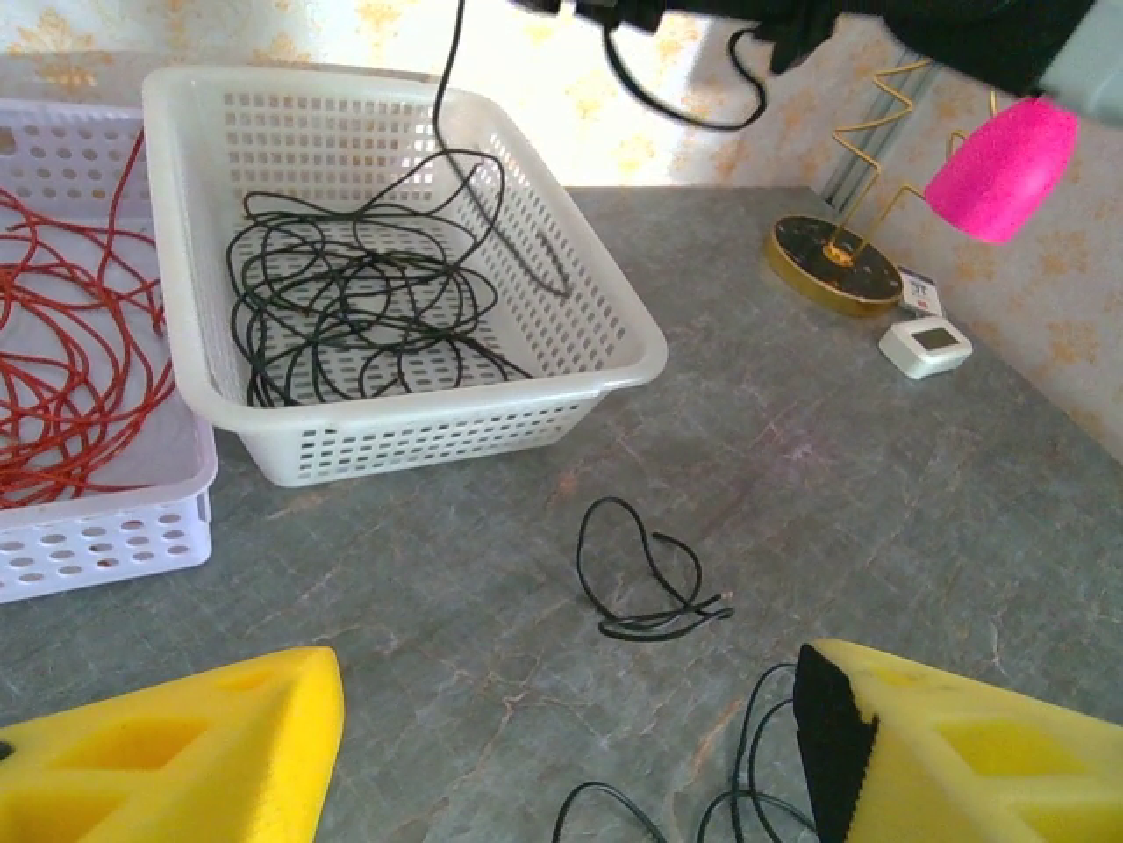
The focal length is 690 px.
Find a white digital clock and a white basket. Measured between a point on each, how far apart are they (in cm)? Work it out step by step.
White digital clock: pixel (925, 346), depth ≈ 65.8 cm
White basket: pixel (325, 139), depth ≈ 55.0 cm
Offset across the image ≈ 56.1 cm
Depth offset = 65.8 - 55.0 = 10.8 cm
Total distance = sqrt(offset across the image^2 + depth offset^2) = sqrt(56.1^2 + 10.8^2) = 57.1 cm
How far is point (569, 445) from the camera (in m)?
0.48
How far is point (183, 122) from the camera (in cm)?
47.4
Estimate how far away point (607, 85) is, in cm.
66.9
